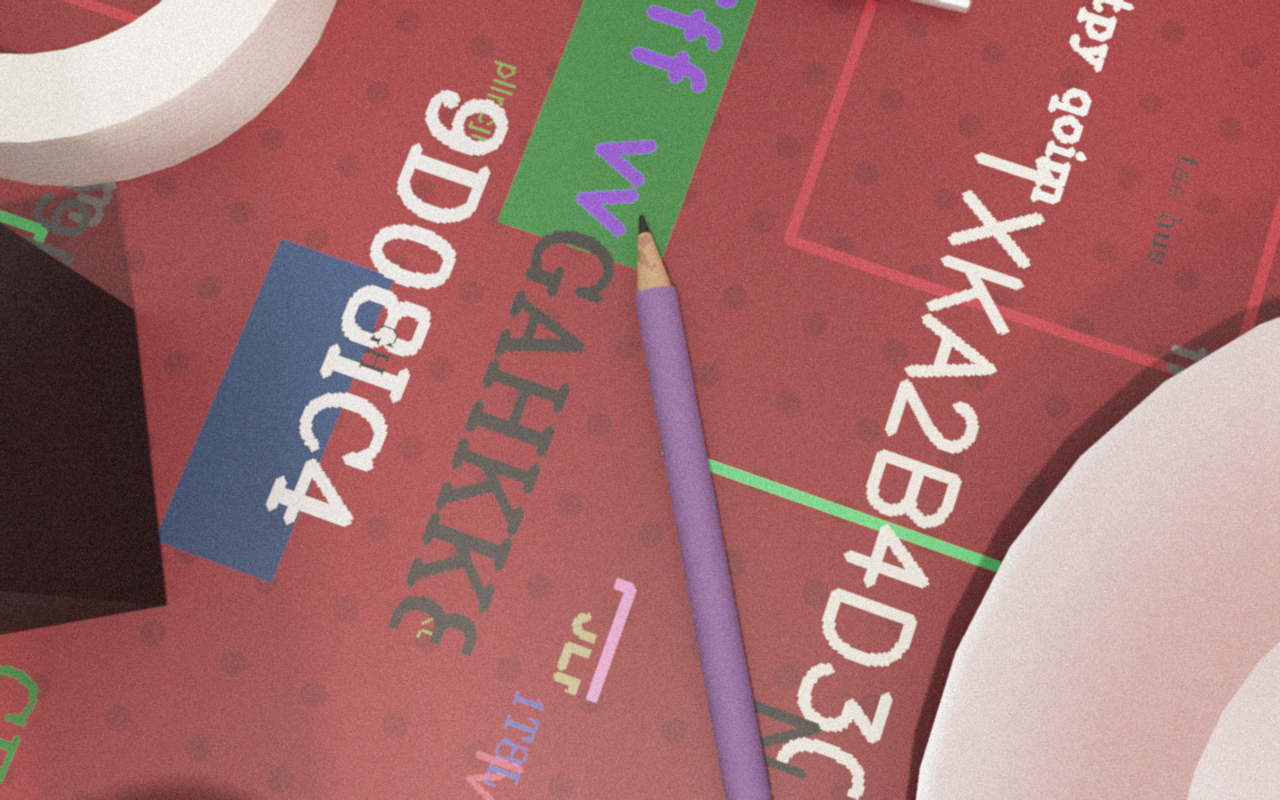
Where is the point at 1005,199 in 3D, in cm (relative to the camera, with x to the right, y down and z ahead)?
(7.4, -4.0, 27.0)

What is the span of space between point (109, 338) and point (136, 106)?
0.04m

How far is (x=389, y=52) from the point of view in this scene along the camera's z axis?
0.910ft

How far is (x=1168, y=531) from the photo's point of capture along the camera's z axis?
0.24 meters

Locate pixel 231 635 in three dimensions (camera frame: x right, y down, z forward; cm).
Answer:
(-7.8, 4.5, 25.6)

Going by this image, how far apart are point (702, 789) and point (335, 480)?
0.301 feet

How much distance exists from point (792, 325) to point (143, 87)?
0.432ft

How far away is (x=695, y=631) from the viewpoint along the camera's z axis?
0.819 feet

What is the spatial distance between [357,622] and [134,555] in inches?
1.67

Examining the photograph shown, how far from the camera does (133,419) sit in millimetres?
256

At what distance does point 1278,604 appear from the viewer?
248mm

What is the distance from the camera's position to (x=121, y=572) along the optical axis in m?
0.24

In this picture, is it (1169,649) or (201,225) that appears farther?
(201,225)

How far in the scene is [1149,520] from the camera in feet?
0.79

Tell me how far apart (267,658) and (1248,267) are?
0.678 ft

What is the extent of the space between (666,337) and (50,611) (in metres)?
0.12

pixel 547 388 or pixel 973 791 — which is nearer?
pixel 973 791

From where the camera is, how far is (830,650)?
0.832 feet

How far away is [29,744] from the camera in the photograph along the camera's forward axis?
25.3 cm

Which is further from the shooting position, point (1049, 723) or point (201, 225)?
point (201, 225)

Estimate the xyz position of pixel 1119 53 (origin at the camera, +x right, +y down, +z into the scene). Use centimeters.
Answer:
(9.9, -7.1, 27.5)
